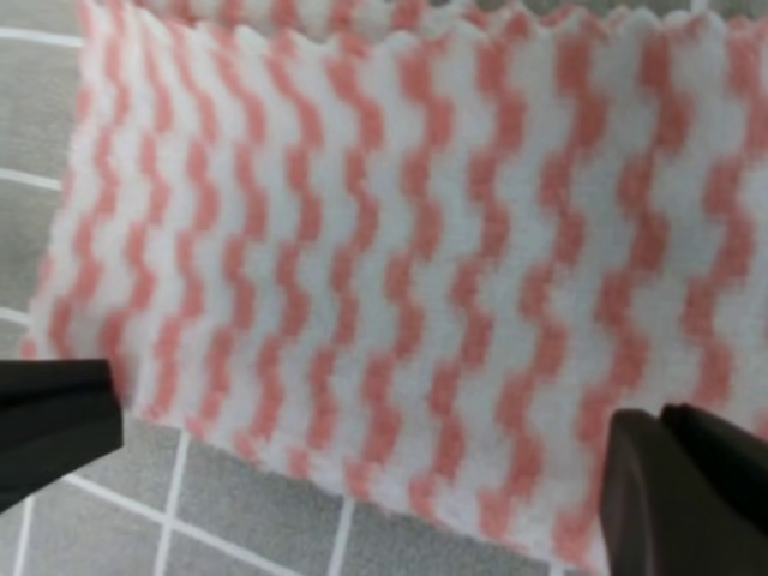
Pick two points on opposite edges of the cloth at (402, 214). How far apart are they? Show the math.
True size ≈ 10.3 cm
Opposite edges: (391, 508), (409, 31)
Size in the image = √((409 − 391)² + (508 − 31)²) = 477 px
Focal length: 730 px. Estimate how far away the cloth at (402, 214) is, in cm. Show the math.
Distance = focal length × true size ÷ size in the image = 730 × 10.3 ÷ 477 = 15.8 cm
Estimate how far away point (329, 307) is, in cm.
17.0
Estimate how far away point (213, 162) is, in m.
0.181
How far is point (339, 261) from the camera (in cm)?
16.8
